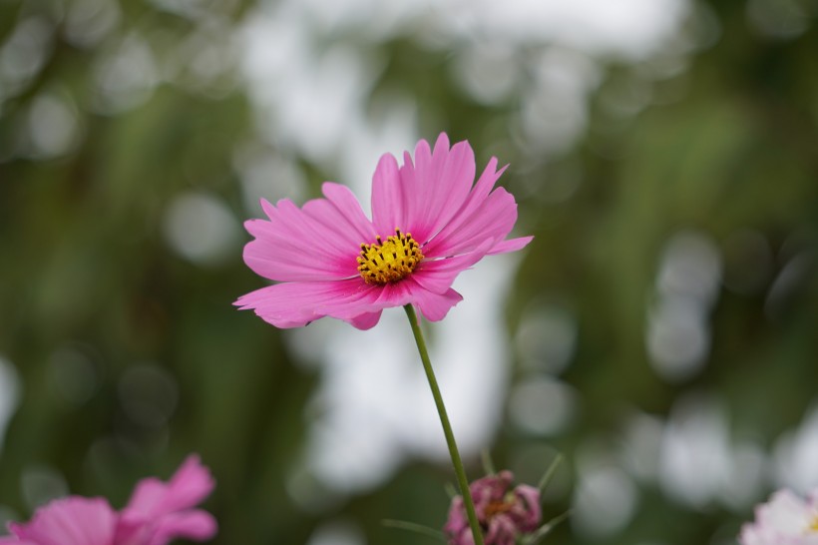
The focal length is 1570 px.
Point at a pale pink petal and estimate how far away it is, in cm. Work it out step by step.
Position in the image: (312, 300)
Edges: (236, 304), (386, 304)
Size in pixels = 386 - 236 = 150 px
Actual size ≈ 3.3 cm
Depth = focal length * actual size / size in pixels = 1570 * 3.3 / 150 = 34.5 cm
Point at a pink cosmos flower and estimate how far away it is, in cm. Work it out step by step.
Position in the image: (383, 244)
Edges: (235, 301), (511, 196)
Size in pixels = sqrt((511 - 235)^2 + (301 - 196)^2) = 295 px
Actual size ≈ 6.9 cm
Depth = focal length * actual size / size in pixels = 1570 * 6.9 / 295 = 36.7 cm
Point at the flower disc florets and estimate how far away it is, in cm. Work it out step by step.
Position in the image: (389, 259)
Edges: (359, 272), (419, 246)
Size in pixels = sqrt((419 - 359)^2 + (272 - 246)^2) = 65 px
Actual size ≈ 1.6 cm
Depth = focal length * actual size / size in pixels = 1570 * 1.6 / 65 = 38.6 cm
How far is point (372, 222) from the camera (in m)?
0.38
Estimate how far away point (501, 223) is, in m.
0.34
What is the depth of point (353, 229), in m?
0.39
